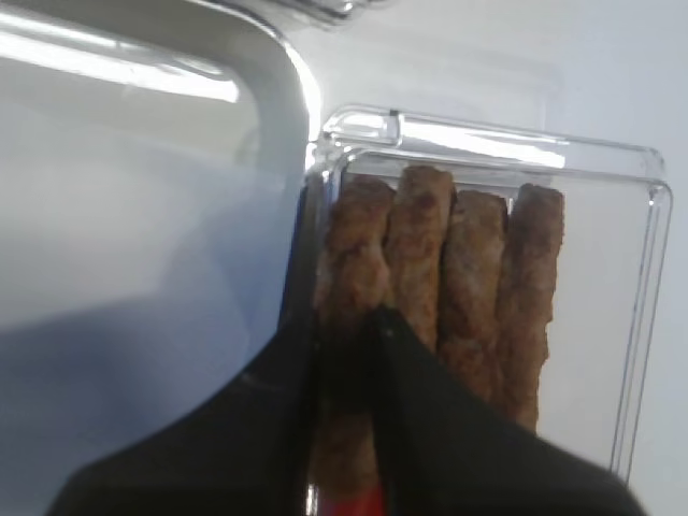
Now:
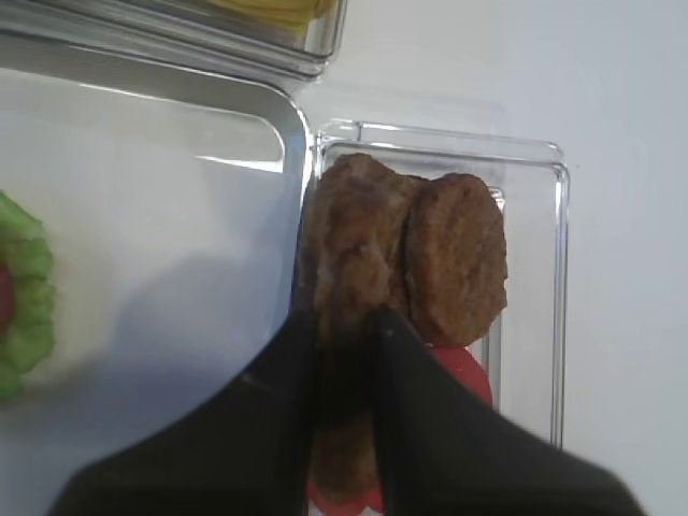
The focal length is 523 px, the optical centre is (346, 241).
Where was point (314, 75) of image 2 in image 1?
[344, 16]
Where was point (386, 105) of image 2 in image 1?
[419, 61]
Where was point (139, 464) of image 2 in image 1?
on the gripper
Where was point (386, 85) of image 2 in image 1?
[421, 28]
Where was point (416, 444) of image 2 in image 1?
on the gripper
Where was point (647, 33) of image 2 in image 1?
out of view
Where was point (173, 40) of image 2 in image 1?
out of view
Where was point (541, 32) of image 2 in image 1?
out of view
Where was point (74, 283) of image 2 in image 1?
out of view
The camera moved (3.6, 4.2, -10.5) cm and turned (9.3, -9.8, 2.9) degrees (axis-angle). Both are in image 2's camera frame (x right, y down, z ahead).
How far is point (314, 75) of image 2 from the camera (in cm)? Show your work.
Same point in image 1: (344, 16)
Lens distortion: small
With the camera's turn undone = (344, 16) rotated by (-9.3, 9.8, -2.9) degrees = (423, 107)
Parallax in x = 423 − 314 = 109 px
Pixels from centre = 423 − 346 = 77 px
Depth = (focal length × move right − pixels from centre × move ahead) ÷ parallax = (523 × 3.6 − 77 × (-10.5)) ÷ 109 = (1882.8 − (-808.5)) ÷ 109 = 2691.3 ÷ 109 = 24.7 cm
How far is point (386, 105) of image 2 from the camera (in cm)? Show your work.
Same point in image 1: (419, 61)
Lens distortion: small
With the camera's turn undone = (419, 61) rotated by (-9.3, 9.8, -2.9) degrees = (501, 141)
Parallax in x = 501 − 386 = 115 px
Pixels from centre = 501 − 346 = 155 px
Depth = (focal length × move right − pixels from centre × move ahead) ÷ parallax = (523 × 3.6 − 155 × (-10.5)) ÷ 115 = (1882.8 − (-1627.5)) ÷ 115 = 3510.3 ÷ 115 = 30.5 cm
